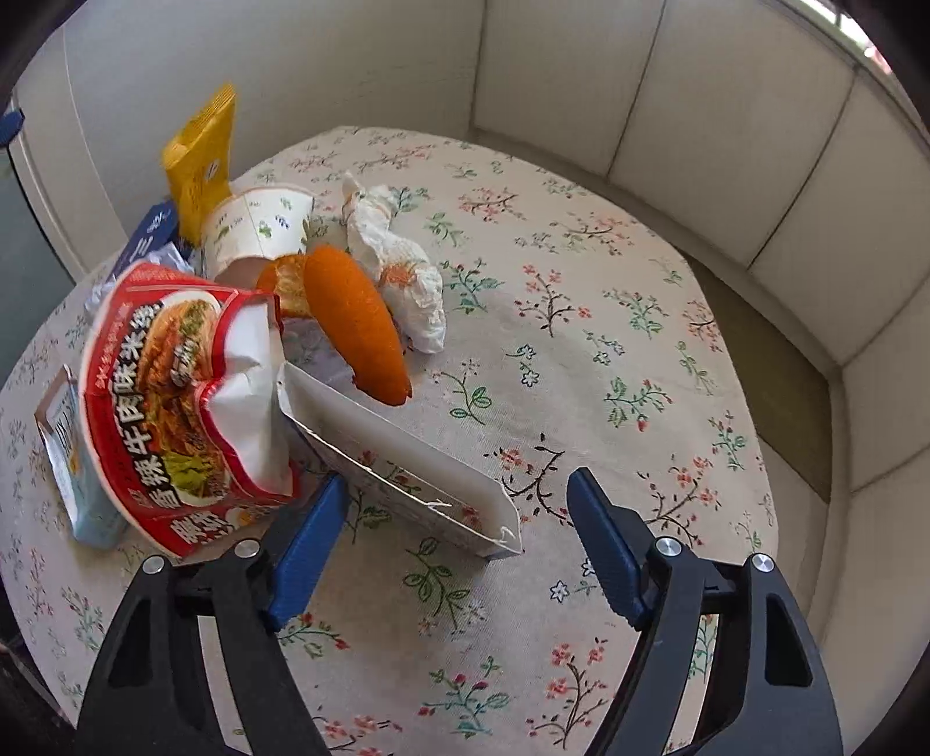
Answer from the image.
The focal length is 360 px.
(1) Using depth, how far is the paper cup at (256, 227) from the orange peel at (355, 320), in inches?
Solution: 4.2 in
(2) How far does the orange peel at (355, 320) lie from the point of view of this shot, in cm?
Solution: 12.9 cm
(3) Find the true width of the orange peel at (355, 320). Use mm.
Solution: 25 mm
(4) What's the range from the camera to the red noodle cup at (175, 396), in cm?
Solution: 9.4 cm
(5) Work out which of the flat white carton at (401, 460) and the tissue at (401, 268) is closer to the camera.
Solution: the flat white carton
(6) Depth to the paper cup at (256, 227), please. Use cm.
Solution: 16.6 cm
